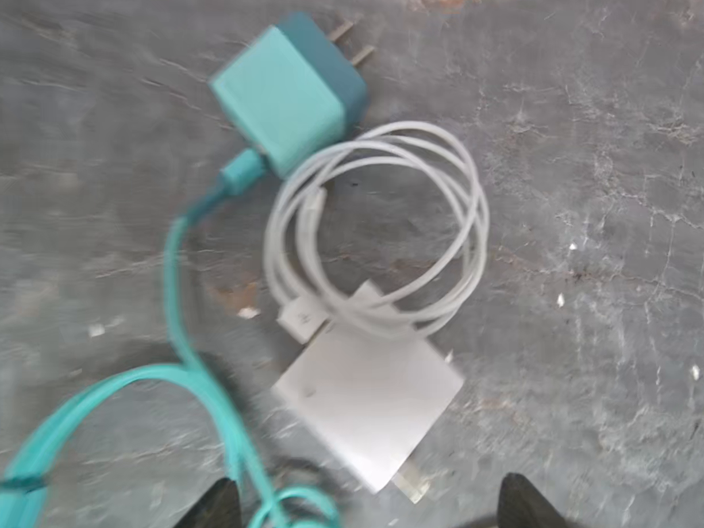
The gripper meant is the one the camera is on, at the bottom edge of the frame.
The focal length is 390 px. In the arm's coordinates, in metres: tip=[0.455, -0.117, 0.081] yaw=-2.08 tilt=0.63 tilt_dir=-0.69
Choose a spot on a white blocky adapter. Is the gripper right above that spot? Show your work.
White blocky adapter: pixel (369, 404)
Where the gripper would land: (356, 459)
Error right in the image ≈ 0.004 m
Error up in the image ≈ 0.017 m
Image right, in the arm's axes = (cos(yaw), sin(yaw)) = (cos(-2.08), sin(-2.08)) = (-0.487, -0.873)
Image up, in the arm's axes = (-sin(yaw), cos(yaw)) = (0.873, -0.487)
Move = error right * image right + error up * image up = 0.004 * (-0.487, -0.873) + 0.017 * (0.873, -0.487) = (0.013, -0.012) m
Goal = tip + move = (0.455, -0.117) + (0.013, -0.012) = (0.468, -0.129) m
Distance to move = sqrt(0.013^2 + (-0.012)^2) = 0.018 m
Lined up (within 0.02 m)? 0.018 < 0.02, so yes
